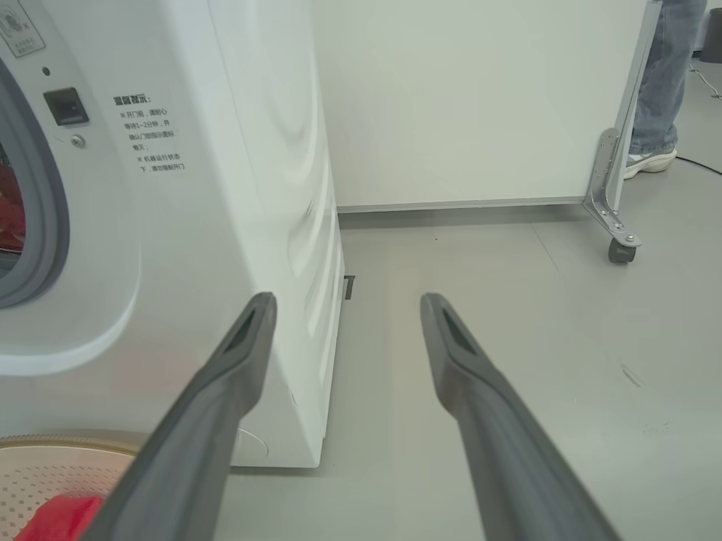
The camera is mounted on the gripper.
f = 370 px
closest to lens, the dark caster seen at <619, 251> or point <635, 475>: point <635, 475>
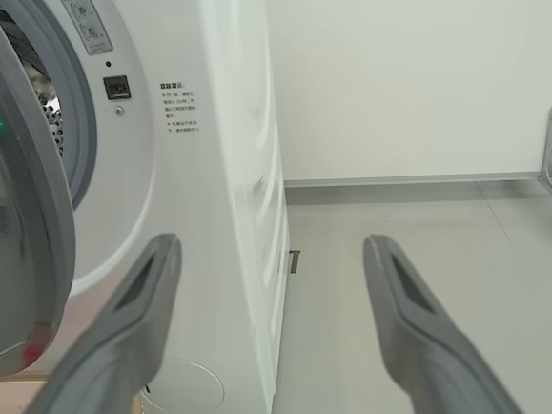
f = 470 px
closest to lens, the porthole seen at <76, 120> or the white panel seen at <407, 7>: the porthole
